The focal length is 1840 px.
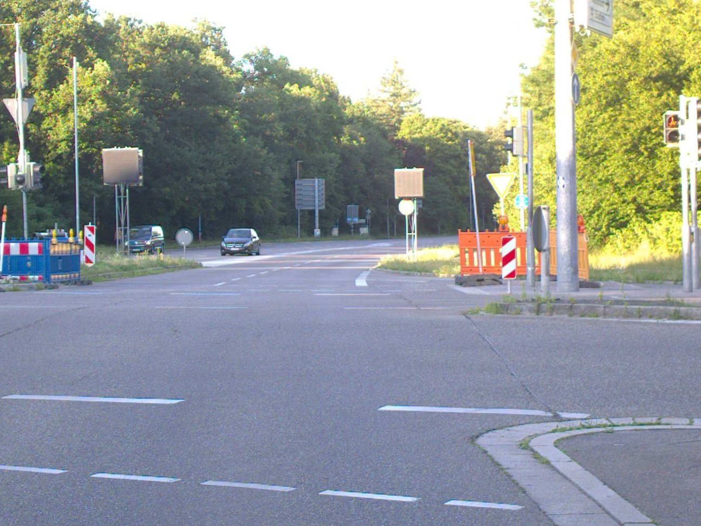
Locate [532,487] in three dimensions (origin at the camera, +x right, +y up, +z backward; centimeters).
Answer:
(98, -120, -1000)

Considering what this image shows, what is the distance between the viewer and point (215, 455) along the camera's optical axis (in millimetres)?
11084

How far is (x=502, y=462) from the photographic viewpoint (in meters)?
10.9

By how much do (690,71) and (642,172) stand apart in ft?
13.7

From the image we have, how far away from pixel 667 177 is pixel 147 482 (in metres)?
50.9

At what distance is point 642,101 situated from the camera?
202 feet

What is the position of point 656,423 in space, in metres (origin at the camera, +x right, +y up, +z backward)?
(2.08, -1.08, -12.64)

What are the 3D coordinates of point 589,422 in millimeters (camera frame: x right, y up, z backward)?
(1622, -1081, -12626)

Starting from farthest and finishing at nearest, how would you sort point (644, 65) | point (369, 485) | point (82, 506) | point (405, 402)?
1. point (644, 65)
2. point (405, 402)
3. point (369, 485)
4. point (82, 506)

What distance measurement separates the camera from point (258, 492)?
379 inches

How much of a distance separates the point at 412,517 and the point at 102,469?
234 cm

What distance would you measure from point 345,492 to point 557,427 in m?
3.11

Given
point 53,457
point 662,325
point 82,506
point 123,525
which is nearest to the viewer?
point 123,525

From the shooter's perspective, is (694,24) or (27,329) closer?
(27,329)

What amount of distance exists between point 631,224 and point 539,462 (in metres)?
54.4

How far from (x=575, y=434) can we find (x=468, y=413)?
3.82 ft

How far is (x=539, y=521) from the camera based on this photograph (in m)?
8.83

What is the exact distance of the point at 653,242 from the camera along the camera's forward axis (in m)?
59.3

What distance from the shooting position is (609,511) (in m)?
9.11

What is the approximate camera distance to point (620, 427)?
12404mm

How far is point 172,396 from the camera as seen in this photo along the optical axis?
47.2ft

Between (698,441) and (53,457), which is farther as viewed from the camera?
(698,441)

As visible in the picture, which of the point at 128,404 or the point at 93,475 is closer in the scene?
the point at 93,475
